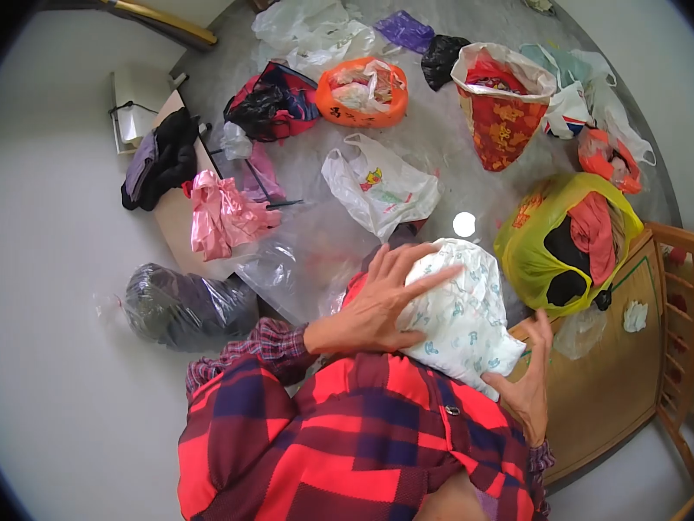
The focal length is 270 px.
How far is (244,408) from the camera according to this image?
0.185m

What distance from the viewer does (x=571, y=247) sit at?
0.591 m

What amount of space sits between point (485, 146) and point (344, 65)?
2.070ft

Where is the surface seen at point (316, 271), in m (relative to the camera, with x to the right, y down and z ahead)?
(-0.106, 0.037, 0.921)

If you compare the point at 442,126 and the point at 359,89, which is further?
the point at 442,126

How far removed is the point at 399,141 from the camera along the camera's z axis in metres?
1.095

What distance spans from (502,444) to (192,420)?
298 mm

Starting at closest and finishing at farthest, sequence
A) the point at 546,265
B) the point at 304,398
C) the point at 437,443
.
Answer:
the point at 437,443 → the point at 304,398 → the point at 546,265

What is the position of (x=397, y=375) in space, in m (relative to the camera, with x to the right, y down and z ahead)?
(0.045, 0.102, 0.220)

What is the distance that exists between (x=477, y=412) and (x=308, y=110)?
1.271m

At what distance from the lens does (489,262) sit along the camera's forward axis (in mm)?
427

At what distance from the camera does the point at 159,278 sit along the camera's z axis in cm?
71.5

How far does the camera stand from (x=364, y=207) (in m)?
0.986

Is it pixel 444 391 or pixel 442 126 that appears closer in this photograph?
pixel 444 391

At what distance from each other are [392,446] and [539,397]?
24.5 cm

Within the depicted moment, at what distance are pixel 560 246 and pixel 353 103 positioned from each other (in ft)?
2.847

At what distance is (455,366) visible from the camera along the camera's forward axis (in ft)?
0.951

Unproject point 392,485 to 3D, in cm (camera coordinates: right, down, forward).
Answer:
(2.7, 13.9, 12.1)

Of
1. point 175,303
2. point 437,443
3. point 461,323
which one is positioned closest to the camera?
point 437,443

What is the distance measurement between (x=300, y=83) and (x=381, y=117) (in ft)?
1.707

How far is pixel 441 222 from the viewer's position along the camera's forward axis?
115.0 centimetres

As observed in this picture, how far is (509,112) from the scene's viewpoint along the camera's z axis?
2.003 ft

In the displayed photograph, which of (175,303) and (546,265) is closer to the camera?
(546,265)
